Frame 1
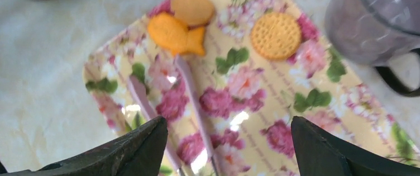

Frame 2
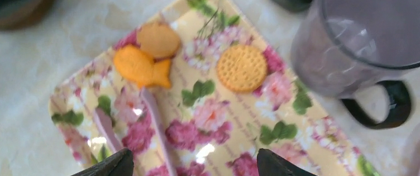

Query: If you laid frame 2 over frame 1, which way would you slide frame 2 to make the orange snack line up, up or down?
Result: Up
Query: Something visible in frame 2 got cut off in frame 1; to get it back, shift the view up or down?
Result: Up
